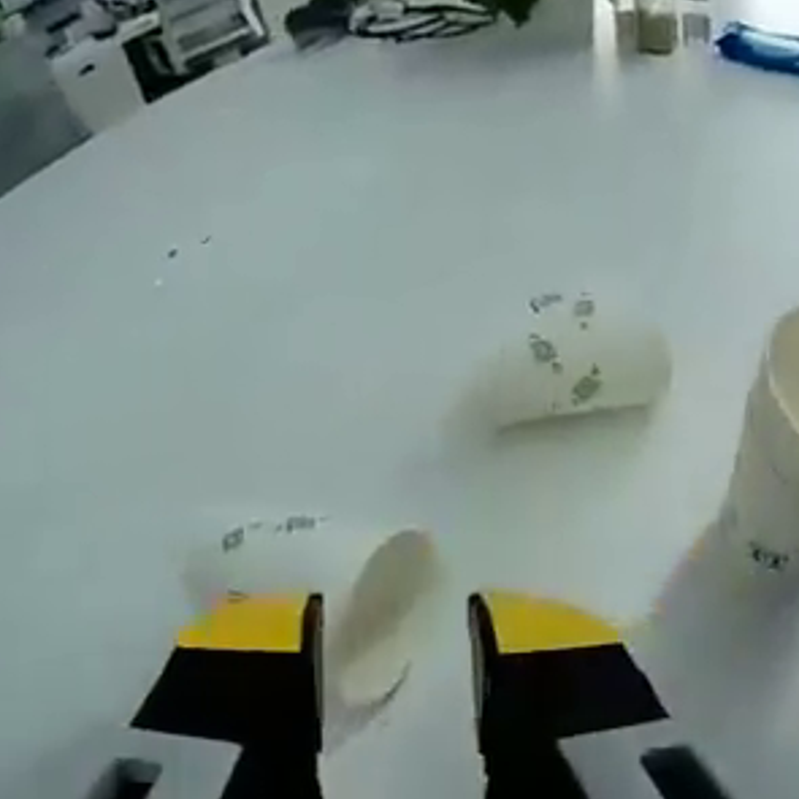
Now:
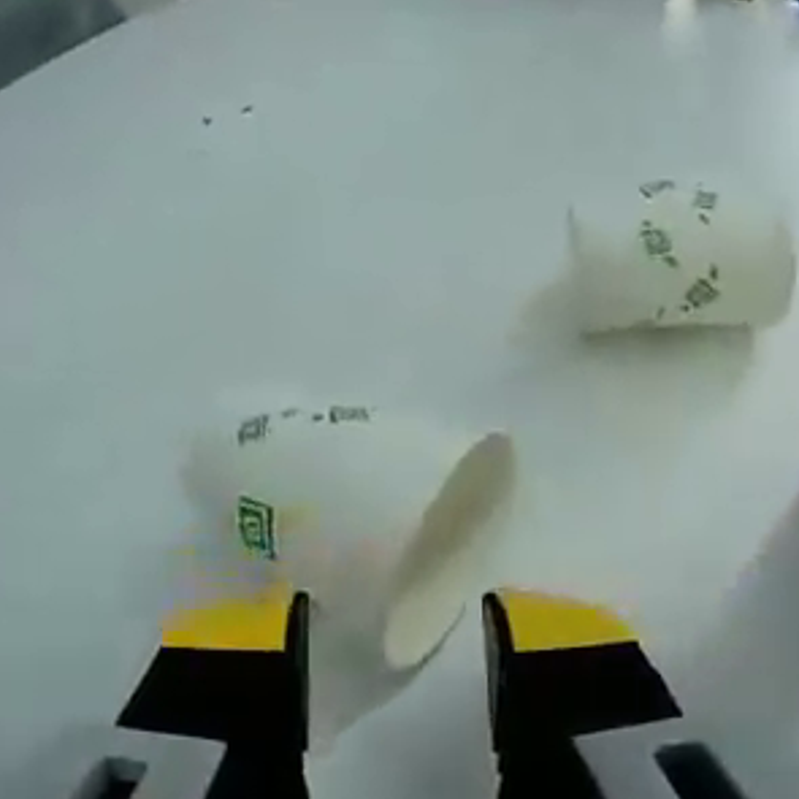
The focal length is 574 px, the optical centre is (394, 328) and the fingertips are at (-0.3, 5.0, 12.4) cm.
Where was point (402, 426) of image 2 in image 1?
[342, 530]
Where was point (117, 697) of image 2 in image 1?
[130, 706]
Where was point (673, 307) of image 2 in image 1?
[565, 401]
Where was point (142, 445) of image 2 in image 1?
[139, 554]
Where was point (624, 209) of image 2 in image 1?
[518, 321]
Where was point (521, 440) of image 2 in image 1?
[439, 532]
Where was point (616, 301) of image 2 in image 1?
[516, 402]
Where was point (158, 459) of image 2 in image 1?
[153, 564]
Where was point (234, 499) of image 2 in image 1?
[223, 593]
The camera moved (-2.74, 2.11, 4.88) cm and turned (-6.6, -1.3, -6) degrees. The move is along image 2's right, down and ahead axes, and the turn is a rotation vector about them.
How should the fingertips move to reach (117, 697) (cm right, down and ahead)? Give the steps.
Match in image 1: (130, 706)
Lens distortion: too large to triangulate
Estimated depth ≈ 15.7 cm
Right of the camera ≈ -9.9 cm
Down from the camera ≈ 13.3 cm
Offset = (right, down, depth) − fingertips = (-9.9, 13.3, 15.7) − (-0.3, 5.0, 12.4) = (-9.6, 8.3, 3.3) cm
Would closing now pinch that exact spot? no
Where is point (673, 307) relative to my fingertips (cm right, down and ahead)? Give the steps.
Match in image 1: (565, 401)
Lens distortion: too large to triangulate
Estimated depth ≈ 20.2 cm
Right of the camera ≈ 10.7 cm
Down from the camera ≈ -0.8 cm
Offset = (right, down, depth) − fingertips = (10.7, -0.8, 20.2) − (-0.3, 5.0, 12.4) = (11.0, -5.8, 7.8) cm
Would closing now pinch that exact spot? no
